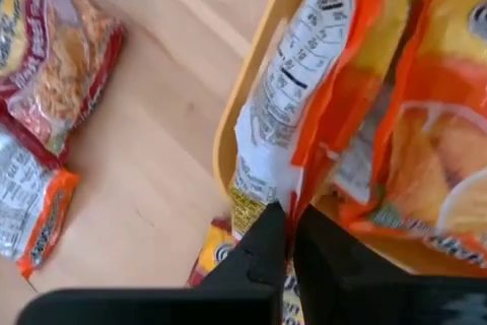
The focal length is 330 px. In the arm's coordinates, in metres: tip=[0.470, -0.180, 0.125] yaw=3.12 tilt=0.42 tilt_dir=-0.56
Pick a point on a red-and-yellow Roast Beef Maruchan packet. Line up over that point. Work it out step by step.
Red-and-yellow Roast Beef Maruchan packet: pixel (41, 65)
Where the gripper would land: (333, 169)
Error right in the image ≈ -0.217 m
Error up in the image ≈ 0.074 m
Image right, in the arm's axes = (cos(yaw), sin(yaw)) = (cos(3.12), sin(3.12)) = (-1.000, 0.022)
Image up, in the arm's axes = (-sin(yaw), cos(yaw)) = (-0.022, -1.000)
Move = error right × image right + error up × image up = -0.217 × (-1.000, 0.022) + 0.074 × (-0.022, -1.000) = (0.215, -0.079) m
Target = tip + move = (0.470, -0.180) + (0.215, -0.079) = (0.685, -0.259) m
Distance to move = √(0.215² + (-0.079)²) = 0.229 m
Lined up to begin with (within 0.02 m)? 0.229 ≥ 0.02, so no
